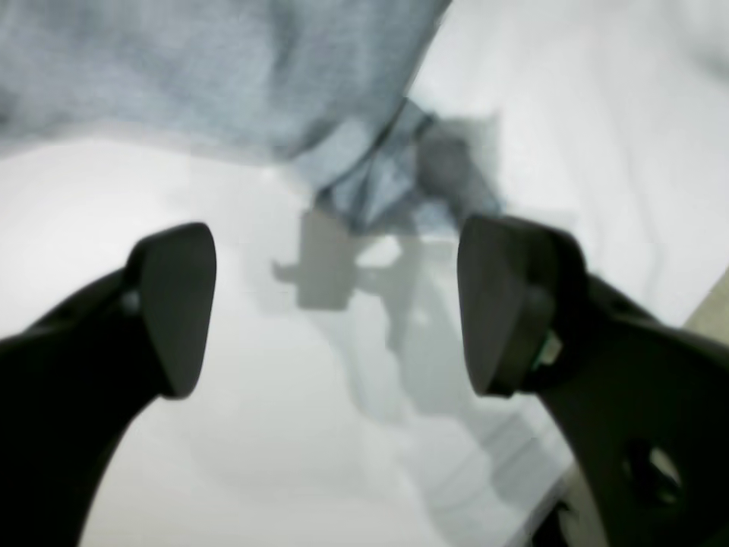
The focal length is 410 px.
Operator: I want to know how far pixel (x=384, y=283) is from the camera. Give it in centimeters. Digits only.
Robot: 24.3
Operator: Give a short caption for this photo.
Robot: An open robot gripper hovers over crumpled fabric on a pale surface.
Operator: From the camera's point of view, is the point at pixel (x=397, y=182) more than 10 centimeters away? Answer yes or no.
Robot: Yes
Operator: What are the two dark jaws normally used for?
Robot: Grasping and holding objects
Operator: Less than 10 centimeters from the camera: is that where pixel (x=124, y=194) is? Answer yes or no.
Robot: No
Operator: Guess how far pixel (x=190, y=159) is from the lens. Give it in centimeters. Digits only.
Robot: 23.6
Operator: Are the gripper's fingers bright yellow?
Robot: No, they're black.
